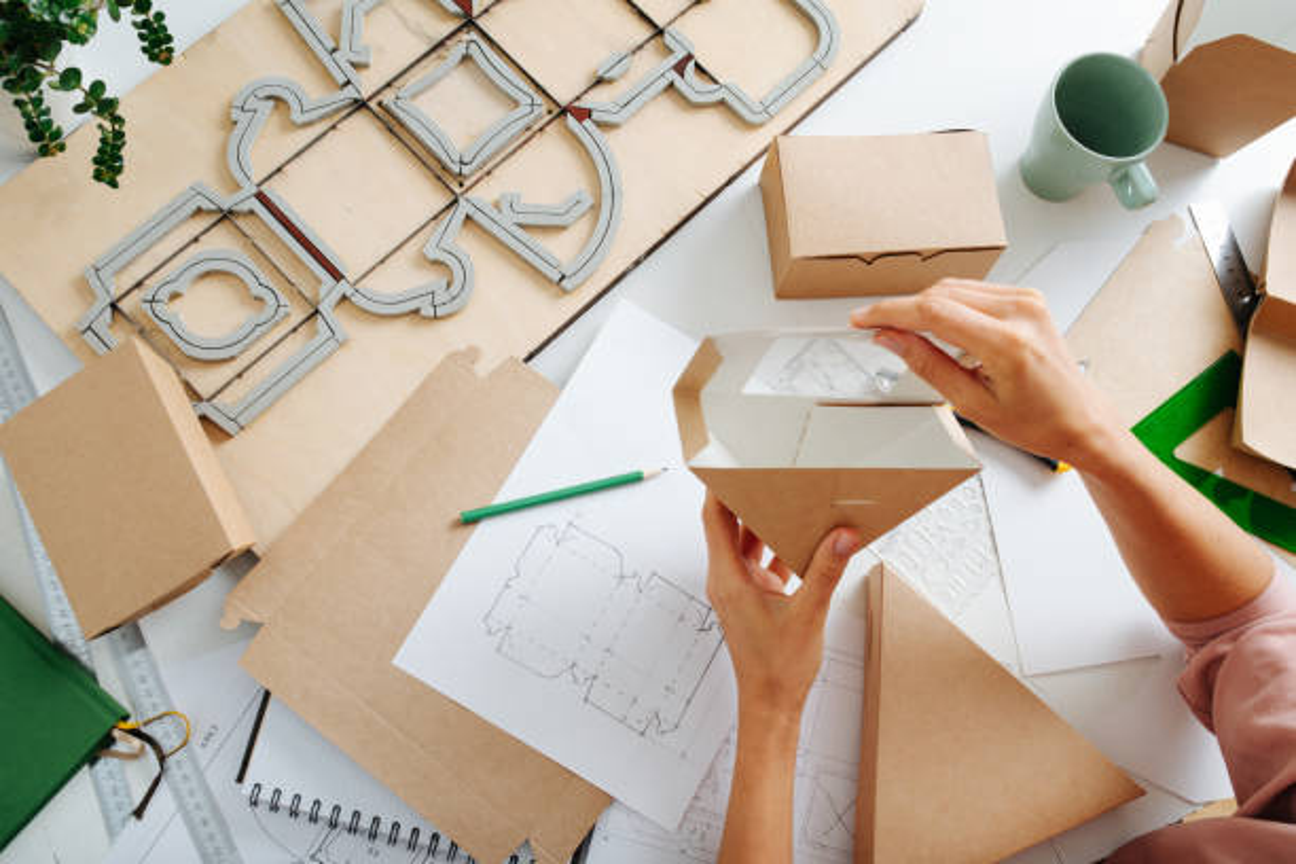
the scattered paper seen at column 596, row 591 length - 0.304 metres.
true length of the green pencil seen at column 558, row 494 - 0.134 metres.
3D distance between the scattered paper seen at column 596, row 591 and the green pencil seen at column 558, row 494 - 0.067 metres.
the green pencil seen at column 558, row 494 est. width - 0.007 metres.
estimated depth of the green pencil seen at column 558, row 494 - 0.639 metres.
